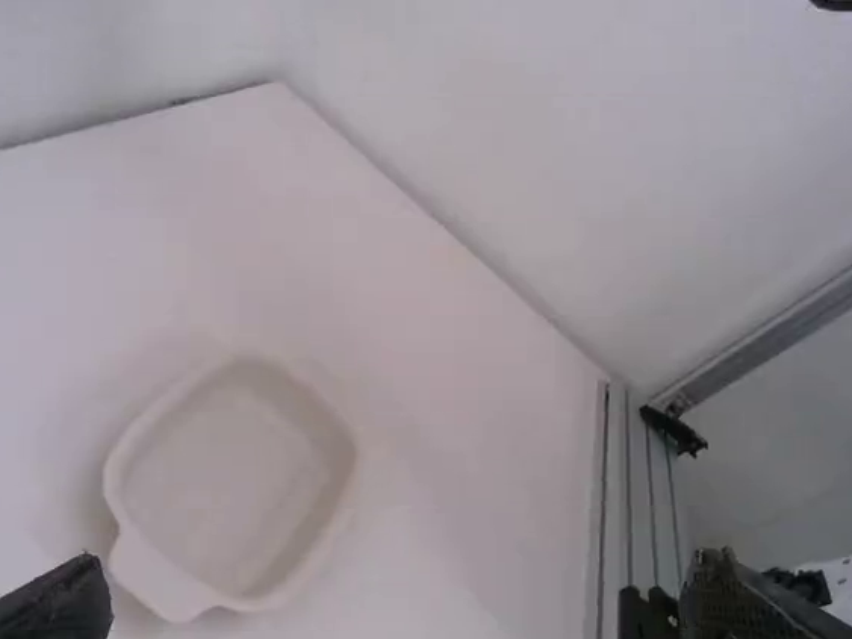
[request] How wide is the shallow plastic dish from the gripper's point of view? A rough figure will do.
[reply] 15 centimetres
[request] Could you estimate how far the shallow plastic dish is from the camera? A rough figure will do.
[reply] 42 centimetres
